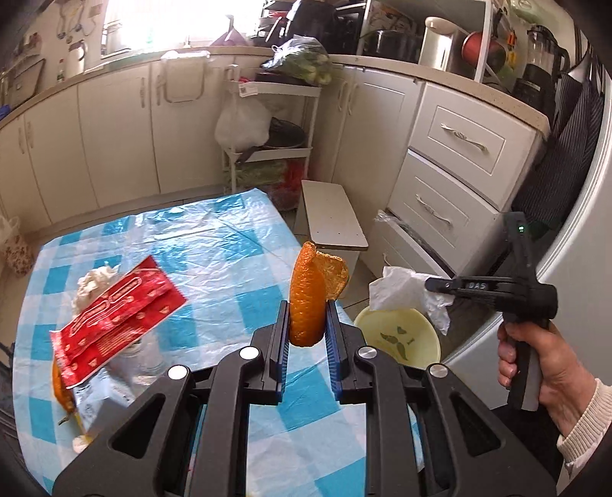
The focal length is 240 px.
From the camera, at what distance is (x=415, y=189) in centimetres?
61.9

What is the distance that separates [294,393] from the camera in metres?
0.195

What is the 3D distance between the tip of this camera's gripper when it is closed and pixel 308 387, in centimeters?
12.2

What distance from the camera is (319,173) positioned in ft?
3.444

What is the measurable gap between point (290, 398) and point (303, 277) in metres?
0.150

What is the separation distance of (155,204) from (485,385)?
1.447 m

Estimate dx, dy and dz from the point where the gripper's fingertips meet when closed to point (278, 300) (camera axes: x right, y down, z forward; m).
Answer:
(-0.031, 0.027, 0.145)

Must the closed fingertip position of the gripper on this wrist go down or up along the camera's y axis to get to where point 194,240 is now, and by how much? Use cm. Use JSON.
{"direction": "up", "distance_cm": 4.7}

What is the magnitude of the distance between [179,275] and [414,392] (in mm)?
294

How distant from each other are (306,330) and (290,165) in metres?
0.993

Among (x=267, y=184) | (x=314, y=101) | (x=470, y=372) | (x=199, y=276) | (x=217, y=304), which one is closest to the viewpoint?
(x=217, y=304)

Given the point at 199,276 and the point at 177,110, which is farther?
the point at 177,110

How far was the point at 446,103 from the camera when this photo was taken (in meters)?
0.433

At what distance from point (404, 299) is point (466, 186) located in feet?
1.269

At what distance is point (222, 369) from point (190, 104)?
106.1 cm

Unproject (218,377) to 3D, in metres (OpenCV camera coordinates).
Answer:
(-0.026, 0.039, 0.060)

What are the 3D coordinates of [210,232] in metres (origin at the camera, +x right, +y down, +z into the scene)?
(-0.145, -0.025, 0.343)

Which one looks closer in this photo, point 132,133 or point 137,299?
point 137,299

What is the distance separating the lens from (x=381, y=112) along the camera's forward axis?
2.109 feet

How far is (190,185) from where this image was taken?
1040 millimetres

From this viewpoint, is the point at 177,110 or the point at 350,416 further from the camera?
the point at 177,110

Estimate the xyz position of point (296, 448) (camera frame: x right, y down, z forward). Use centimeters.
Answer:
(-0.7, 17.6, 15.2)

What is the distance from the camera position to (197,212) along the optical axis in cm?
36.9

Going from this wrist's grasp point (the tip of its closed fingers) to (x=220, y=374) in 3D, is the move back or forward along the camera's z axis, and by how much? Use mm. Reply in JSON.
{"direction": "back", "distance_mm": 69}

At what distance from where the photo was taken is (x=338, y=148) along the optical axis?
0.893 meters

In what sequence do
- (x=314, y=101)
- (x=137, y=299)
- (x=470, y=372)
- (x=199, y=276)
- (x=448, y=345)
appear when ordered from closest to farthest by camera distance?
(x=137, y=299), (x=199, y=276), (x=470, y=372), (x=448, y=345), (x=314, y=101)

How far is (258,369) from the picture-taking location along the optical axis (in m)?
0.070
